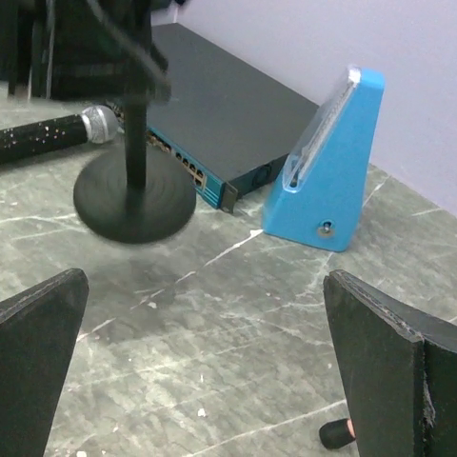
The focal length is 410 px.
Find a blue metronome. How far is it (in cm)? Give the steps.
Pixel: (312, 207)
Endpoints: (303, 243), (352, 67)
Size in the image = √((352 − 303)² + (243 − 67)²) = 183 px
Real size ≈ 20.1 cm
Depth = focal length × real size ÷ size in the image = 410 × 20.1 ÷ 183 = 45.0 cm
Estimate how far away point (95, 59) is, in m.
0.237
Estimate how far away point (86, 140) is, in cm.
54.4
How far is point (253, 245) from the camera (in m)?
0.487
